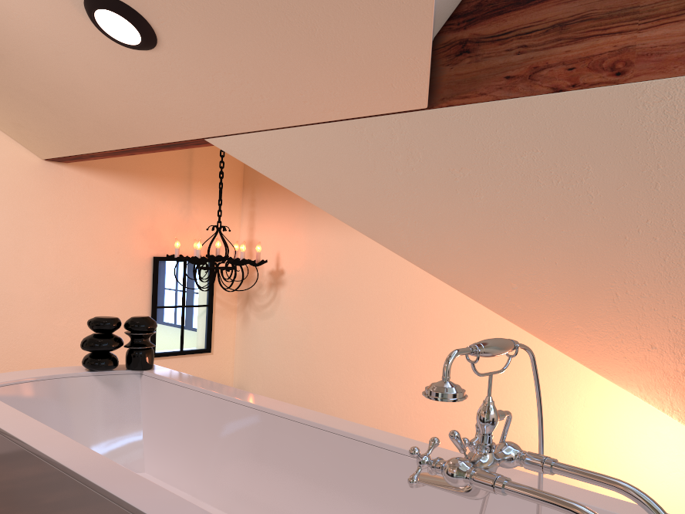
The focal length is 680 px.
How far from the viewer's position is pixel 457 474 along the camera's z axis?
43.3 inches

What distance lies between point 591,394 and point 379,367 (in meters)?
1.23

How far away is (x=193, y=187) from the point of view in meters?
4.42

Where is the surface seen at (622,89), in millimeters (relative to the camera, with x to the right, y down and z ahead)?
(632, -377, 1563)

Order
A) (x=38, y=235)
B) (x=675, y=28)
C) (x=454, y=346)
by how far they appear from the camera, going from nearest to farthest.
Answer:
(x=675, y=28), (x=454, y=346), (x=38, y=235)

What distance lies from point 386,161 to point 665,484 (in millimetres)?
1793

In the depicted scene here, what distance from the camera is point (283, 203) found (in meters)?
4.40

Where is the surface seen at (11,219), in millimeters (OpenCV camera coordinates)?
(-1743, -196, 3629)

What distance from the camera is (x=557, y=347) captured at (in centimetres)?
221

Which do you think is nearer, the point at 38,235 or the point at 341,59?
the point at 341,59

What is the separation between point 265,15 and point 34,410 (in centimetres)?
155

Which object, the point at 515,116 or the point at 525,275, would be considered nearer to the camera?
the point at 515,116

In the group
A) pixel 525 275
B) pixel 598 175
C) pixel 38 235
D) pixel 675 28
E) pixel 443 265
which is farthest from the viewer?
pixel 38 235

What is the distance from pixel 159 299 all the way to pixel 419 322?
1.69 metres

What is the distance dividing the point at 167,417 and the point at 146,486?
1.12m

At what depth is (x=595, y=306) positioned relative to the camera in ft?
6.56

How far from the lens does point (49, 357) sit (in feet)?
12.5

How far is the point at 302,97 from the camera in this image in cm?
215

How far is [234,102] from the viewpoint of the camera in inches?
92.2

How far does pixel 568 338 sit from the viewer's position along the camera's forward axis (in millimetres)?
2152

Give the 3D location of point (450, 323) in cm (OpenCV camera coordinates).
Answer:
(55, 34, 347)

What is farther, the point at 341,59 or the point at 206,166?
the point at 206,166

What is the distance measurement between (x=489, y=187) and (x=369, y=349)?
2.03m
